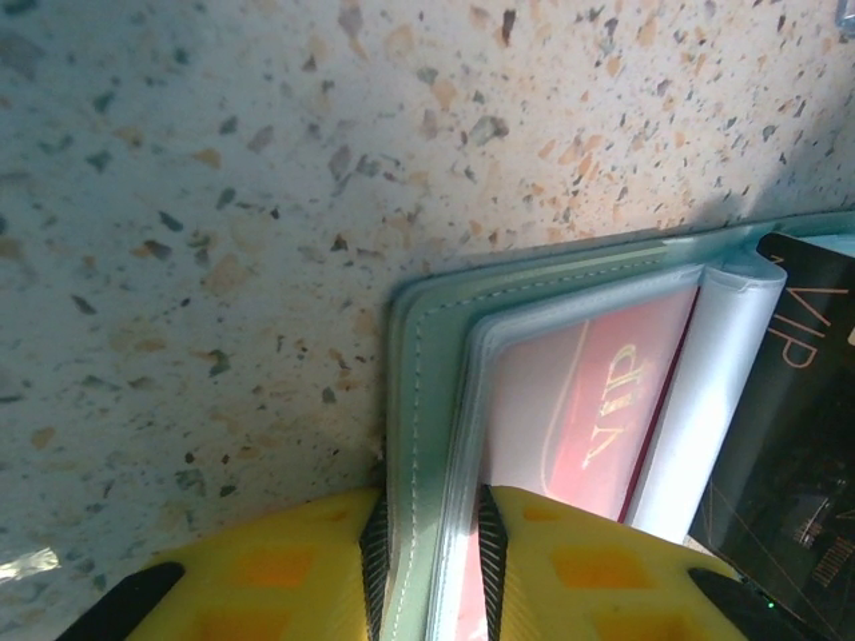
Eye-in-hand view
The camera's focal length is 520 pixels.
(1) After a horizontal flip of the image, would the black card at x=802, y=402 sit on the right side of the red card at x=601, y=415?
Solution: no
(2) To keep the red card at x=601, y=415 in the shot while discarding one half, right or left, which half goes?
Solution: left
